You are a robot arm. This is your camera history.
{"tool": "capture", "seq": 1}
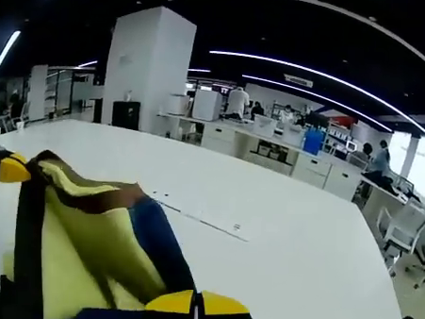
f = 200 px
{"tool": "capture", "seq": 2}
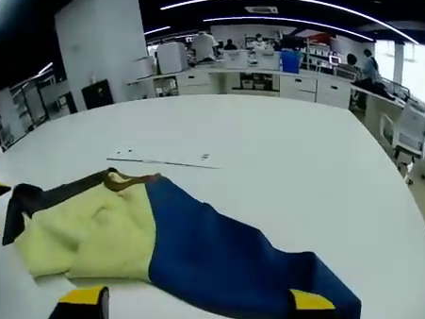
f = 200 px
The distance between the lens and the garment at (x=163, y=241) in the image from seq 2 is 0.7 feet.
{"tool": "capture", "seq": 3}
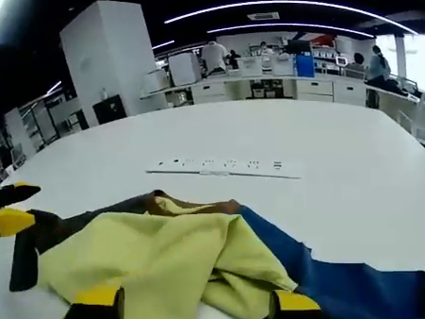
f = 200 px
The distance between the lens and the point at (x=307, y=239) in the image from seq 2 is 0.7 feet.
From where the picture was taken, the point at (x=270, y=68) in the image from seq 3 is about 6.7 feet away.
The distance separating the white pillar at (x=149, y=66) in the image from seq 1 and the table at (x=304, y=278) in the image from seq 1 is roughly 9.6 feet.
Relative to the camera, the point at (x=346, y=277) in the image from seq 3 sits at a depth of 0.4 feet.
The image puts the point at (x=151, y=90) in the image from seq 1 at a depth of 8.7 feet.
